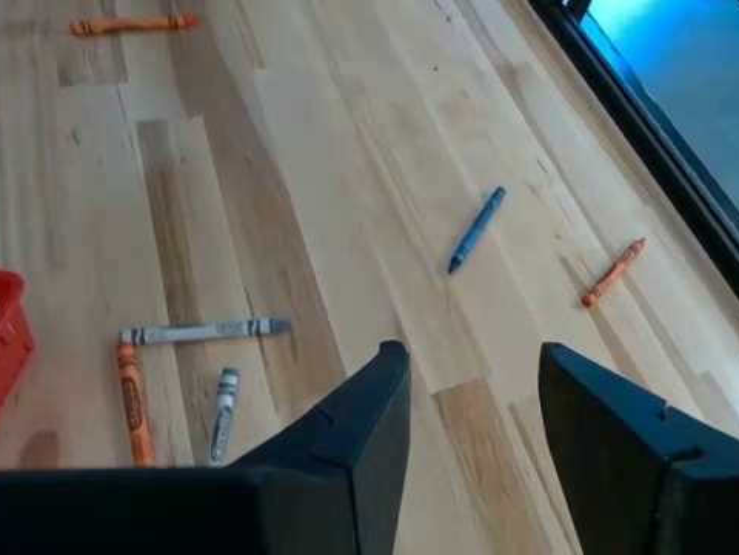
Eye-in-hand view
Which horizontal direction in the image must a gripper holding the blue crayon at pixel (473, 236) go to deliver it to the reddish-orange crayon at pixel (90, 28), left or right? left
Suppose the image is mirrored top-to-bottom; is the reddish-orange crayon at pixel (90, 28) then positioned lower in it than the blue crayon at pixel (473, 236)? yes
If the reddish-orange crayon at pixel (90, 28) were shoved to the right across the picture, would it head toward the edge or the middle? the middle
